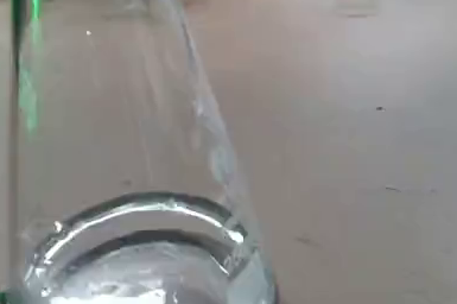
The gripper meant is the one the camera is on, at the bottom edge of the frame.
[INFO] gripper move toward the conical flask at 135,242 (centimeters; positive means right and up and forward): (-0.7, 1.4, 1.4)
